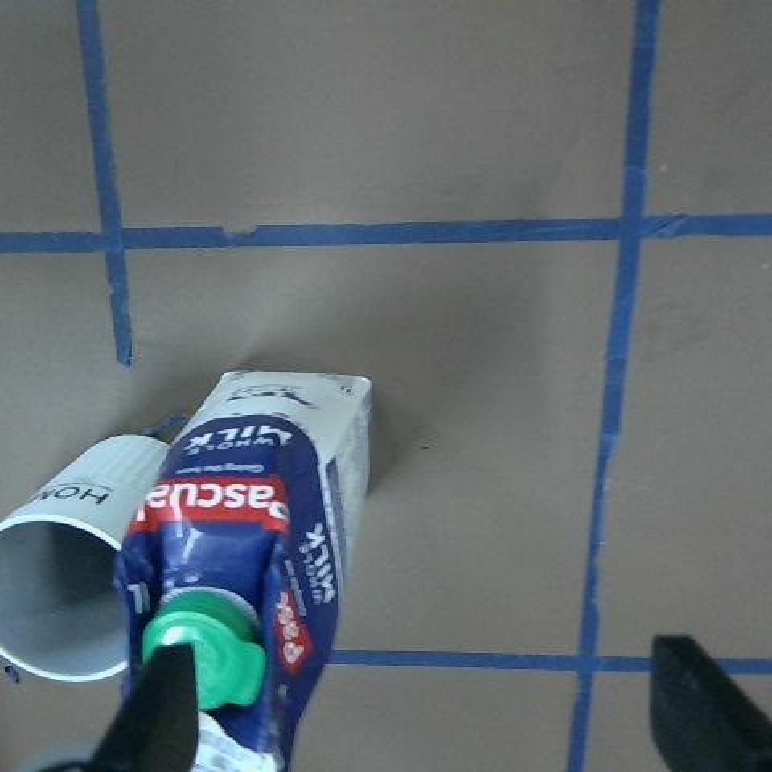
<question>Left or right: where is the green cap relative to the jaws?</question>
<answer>Left</answer>
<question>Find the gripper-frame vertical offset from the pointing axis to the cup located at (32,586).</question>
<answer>Down by 5.9 centimetres</answer>
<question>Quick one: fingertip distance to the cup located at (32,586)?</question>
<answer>26.1 centimetres</answer>
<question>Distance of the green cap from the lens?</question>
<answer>19.7 centimetres</answer>
